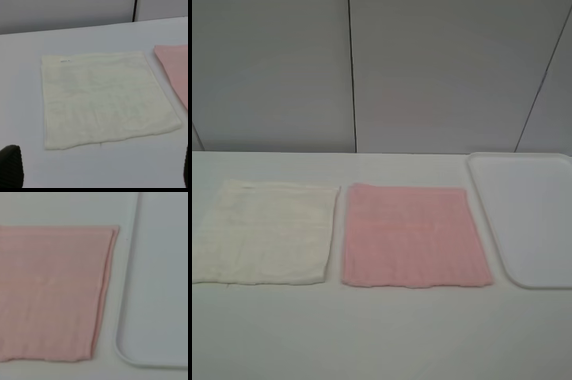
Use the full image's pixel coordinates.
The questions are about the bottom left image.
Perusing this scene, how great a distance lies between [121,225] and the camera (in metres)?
0.585

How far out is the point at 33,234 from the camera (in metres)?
0.595

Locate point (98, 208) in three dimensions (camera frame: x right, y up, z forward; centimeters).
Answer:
(0.8, 12.9, 61.9)

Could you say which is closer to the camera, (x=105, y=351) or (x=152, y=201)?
(x=105, y=351)

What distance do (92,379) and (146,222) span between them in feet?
0.893

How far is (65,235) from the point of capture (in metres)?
0.584

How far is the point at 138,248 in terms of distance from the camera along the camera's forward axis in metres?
0.544

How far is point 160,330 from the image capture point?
448 mm

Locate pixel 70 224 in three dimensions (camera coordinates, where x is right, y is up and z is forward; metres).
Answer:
(-0.037, 0.099, 0.601)

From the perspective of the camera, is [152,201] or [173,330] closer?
[173,330]

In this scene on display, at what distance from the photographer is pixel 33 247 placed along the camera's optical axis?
1.886 feet

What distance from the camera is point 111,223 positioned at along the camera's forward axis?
0.589 metres

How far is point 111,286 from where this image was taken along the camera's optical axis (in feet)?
1.661

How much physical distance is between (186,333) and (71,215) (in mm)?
288

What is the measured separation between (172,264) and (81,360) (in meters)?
0.187

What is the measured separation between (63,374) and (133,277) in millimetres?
163
